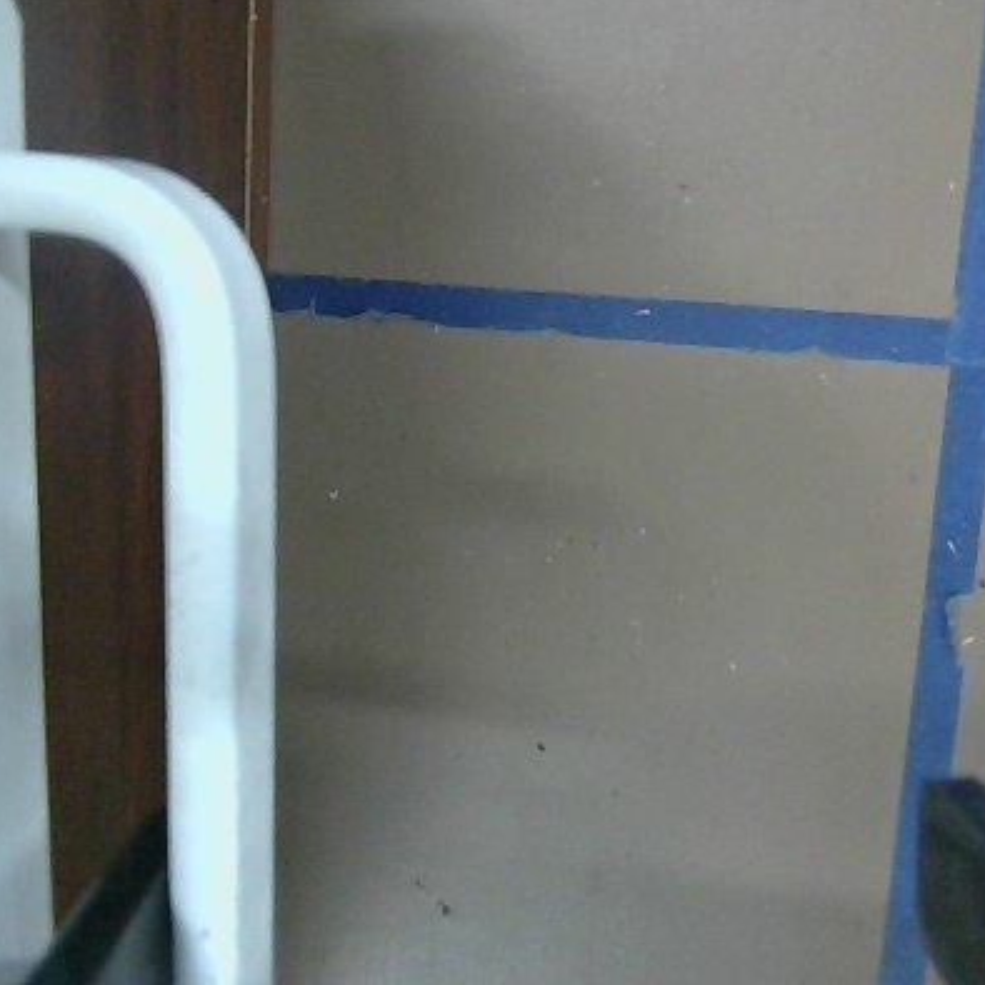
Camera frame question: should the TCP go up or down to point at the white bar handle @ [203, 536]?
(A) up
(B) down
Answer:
(A)
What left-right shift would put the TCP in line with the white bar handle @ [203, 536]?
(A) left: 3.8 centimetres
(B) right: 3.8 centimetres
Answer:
(A)
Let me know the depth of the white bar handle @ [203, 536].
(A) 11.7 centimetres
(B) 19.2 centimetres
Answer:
(A)
